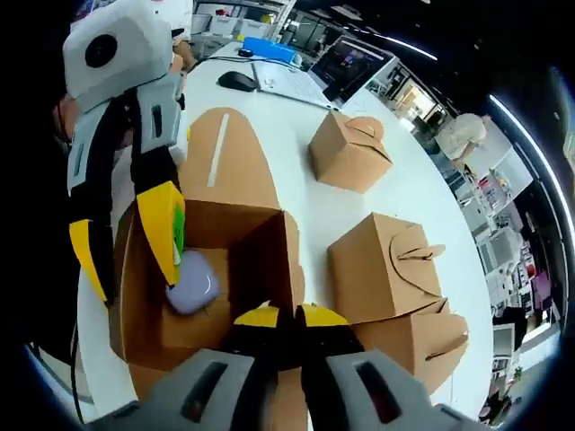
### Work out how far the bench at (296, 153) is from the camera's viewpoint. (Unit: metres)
Estimated at 0.304 metres.

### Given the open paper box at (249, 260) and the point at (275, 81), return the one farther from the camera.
That's the point at (275, 81).

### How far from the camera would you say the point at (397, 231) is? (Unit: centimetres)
Approximately 16.2 centimetres.

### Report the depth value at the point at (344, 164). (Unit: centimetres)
Close to 25.3 centimetres.

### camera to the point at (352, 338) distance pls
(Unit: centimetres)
I'd estimate 6.8 centimetres.

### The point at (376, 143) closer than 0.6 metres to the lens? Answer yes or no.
Yes.

